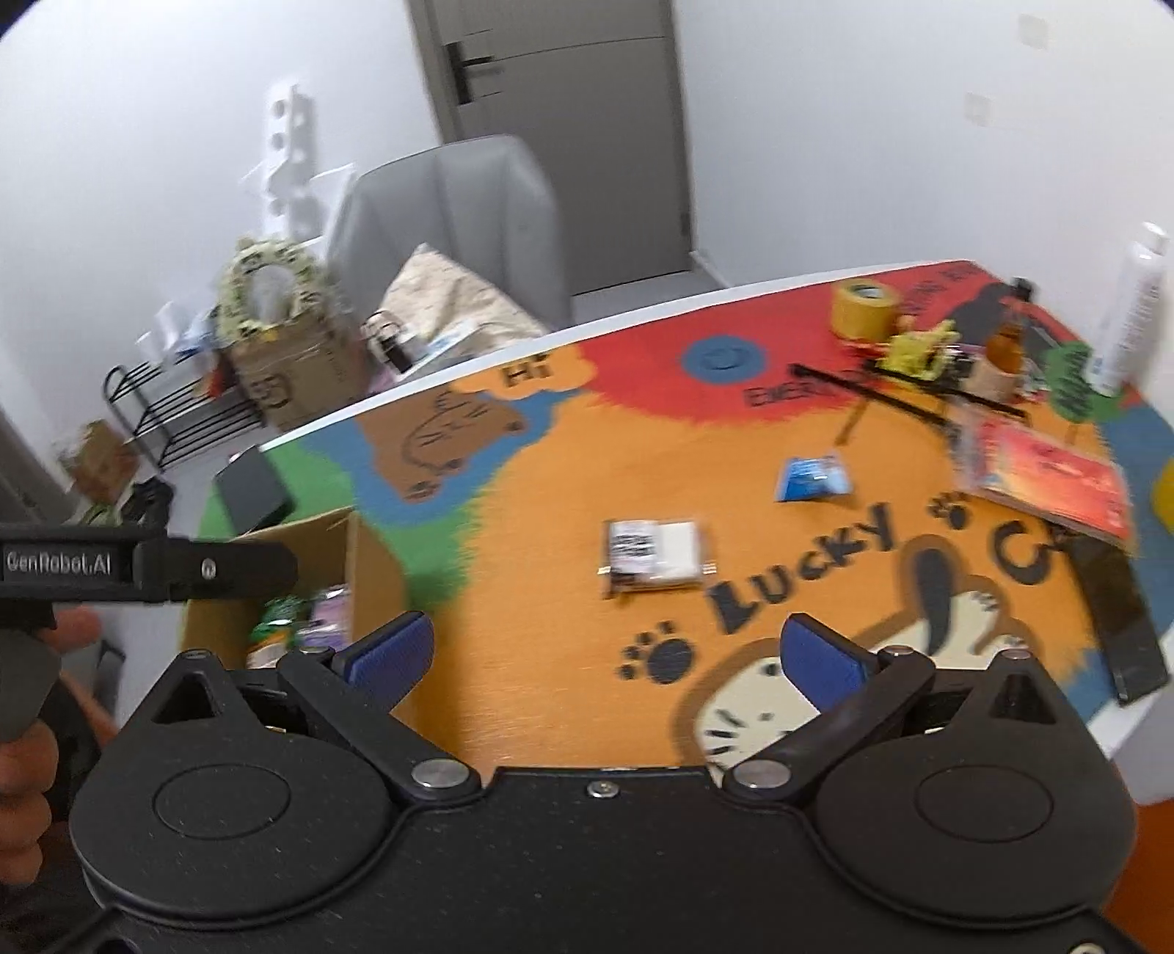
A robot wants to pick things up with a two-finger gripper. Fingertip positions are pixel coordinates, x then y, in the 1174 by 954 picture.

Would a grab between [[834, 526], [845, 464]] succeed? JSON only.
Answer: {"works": true}

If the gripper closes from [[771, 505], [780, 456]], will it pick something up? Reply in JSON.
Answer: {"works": false, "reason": "slips"}

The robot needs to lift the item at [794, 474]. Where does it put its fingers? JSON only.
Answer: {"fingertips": [[776, 460], [857, 514]]}

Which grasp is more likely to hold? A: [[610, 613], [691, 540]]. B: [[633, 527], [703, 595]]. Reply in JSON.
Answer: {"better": "B", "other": "finger_hits_object"}

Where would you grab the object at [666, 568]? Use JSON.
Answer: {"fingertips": [[630, 610], [674, 519]]}

